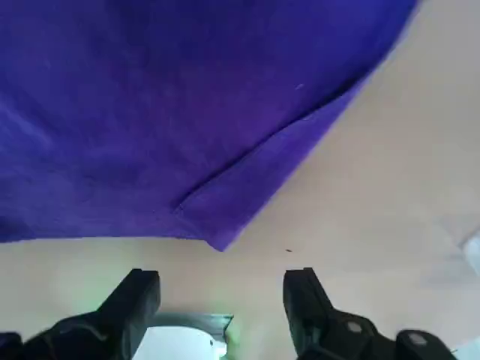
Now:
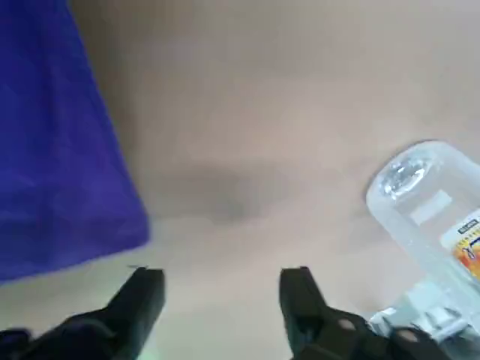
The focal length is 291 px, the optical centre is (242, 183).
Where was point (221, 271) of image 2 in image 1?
[331, 272]
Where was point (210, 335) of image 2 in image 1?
[285, 327]
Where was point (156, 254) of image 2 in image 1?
[304, 246]
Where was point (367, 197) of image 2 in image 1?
[463, 245]
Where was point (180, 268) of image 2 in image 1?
[310, 261]
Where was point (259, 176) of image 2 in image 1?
[400, 208]
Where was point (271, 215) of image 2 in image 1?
[390, 239]
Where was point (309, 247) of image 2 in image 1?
[398, 273]
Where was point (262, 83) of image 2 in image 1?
[438, 150]
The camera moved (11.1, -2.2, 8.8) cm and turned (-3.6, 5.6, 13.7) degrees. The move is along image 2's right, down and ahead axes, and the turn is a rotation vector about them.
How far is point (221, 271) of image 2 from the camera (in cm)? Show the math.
Same point in image 1: (331, 272)
Lens distortion: small
With the camera's turn undone = (331, 272) rotated by (3.6, -5.6, -13.7) degrees = (315, 231)
Shift in x = 315 - 221 = 94 px
Pixels from centre = 315 - 242 = 73 px
Depth = (focal length * move right - pixels from centre * move ahead) / shift = (291 * 11.1 - 73 * 8.8) / 94 = (3230.1 - 642.4) / 94 = 2587.7 / 94 = 27.5 cm
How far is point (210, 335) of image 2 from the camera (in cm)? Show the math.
Same point in image 1: (285, 327)
Lens distortion: small
With the camera's turn undone = (285, 327) rotated by (3.6, -5.6, -13.7) degrees = (285, 293)
Shift in x = 285 - 210 = 75 px
Pixels from centre = 285 - 242 = 43 px
Depth = (focal length * move right - pixels from centre * move ahead) / shift = (291 * 11.1 - 43 * 8.8) / 75 = (3230.1 - 378.4) / 75 = 2851.7 / 75 = 38.0 cm
